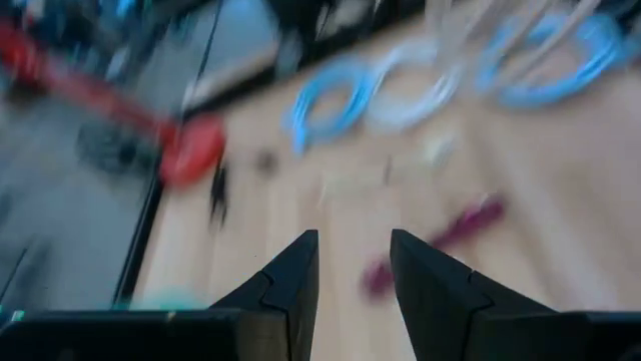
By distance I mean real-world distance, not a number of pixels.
distance from the spot at column 516, row 30 to the spot at column 96, row 240 is roughly 2.85 metres
The front-to-back separation from the spot at column 516, row 30 back to the spot at column 125, row 67 is 3.33 metres.
Between the spot at column 120, row 192 and the spot at column 306, row 76, the one more in the foreground is the spot at column 306, row 76.
The estimated depth of the spot at column 375, row 181 from the camera is 0.42 metres.
In the real scene, the spot at column 125, row 67 and the spot at column 34, row 229 are separated by 1.99 metres, point to point.
From the lens, the spot at column 96, row 240 is about 2.41 metres away.
